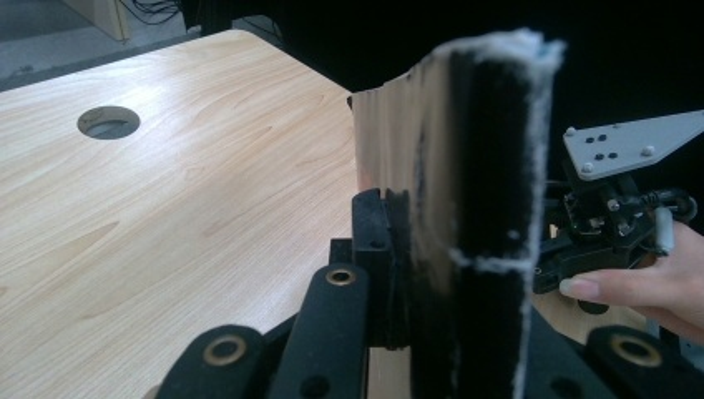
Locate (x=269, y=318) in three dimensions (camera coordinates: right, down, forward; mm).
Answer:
(-58, 83, 253)

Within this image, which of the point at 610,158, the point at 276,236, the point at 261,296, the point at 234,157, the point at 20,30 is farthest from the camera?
the point at 20,30

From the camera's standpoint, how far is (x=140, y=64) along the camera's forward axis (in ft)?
1.316

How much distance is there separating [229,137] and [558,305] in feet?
1.147

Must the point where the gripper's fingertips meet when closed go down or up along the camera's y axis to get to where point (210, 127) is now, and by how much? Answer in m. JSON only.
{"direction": "up", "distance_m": 0.081}

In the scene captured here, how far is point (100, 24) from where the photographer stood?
1400mm

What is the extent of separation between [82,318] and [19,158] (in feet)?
0.512

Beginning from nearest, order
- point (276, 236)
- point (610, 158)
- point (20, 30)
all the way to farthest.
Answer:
point (610, 158)
point (276, 236)
point (20, 30)

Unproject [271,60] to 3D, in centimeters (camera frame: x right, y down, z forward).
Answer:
(-10.7, -18.4, 47.6)

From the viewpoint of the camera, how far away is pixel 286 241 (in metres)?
0.298

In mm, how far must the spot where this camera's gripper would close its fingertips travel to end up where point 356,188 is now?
247

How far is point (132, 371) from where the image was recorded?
0.693 feet

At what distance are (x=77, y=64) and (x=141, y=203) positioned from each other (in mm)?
1338

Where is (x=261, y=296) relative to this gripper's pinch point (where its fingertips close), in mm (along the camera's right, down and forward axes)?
(-76, 63, 149)

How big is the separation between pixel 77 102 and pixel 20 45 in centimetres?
133.0

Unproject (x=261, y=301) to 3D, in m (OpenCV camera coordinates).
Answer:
(-0.066, 0.074, 0.260)

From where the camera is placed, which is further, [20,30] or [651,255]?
[20,30]

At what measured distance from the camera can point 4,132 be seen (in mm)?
297

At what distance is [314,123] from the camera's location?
0.410 m

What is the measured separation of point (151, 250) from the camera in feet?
0.864

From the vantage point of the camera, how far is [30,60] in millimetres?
1200

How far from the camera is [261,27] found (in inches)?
61.69

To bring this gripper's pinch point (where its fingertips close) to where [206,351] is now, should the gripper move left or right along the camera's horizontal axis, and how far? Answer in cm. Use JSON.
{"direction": "left", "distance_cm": 3.4}

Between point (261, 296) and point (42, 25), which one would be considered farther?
point (42, 25)

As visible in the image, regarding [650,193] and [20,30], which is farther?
[20,30]

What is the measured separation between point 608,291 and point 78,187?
39.4cm

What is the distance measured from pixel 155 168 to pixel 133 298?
12.1 cm
